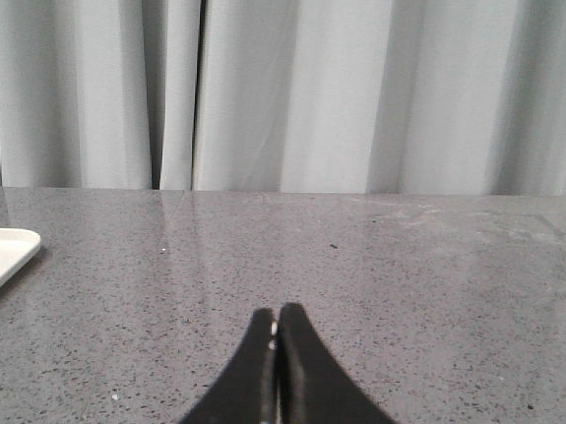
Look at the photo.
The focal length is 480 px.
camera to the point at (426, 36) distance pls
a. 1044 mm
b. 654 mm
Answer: b. 654 mm
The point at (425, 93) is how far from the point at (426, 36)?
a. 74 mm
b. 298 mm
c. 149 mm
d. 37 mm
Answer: a. 74 mm
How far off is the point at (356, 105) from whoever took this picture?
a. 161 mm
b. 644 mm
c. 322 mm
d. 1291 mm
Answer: b. 644 mm
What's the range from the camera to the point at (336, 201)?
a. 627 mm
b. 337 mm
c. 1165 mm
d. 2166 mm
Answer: a. 627 mm
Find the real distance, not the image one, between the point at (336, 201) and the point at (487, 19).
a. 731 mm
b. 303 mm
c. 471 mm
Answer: b. 303 mm
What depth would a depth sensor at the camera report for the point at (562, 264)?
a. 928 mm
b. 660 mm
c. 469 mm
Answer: c. 469 mm
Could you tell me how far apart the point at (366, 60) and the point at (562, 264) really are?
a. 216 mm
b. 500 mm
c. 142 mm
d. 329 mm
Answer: d. 329 mm
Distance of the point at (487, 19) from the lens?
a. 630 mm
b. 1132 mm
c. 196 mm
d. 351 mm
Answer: a. 630 mm
